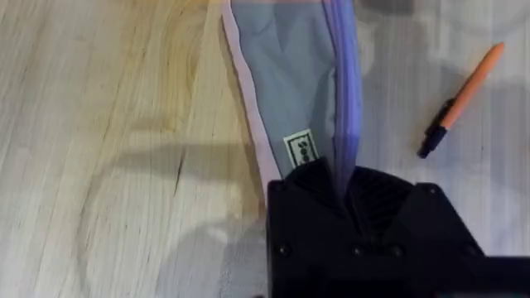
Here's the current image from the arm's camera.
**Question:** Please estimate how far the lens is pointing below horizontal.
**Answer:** 78°

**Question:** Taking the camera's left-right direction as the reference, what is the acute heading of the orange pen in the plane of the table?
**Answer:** 49°

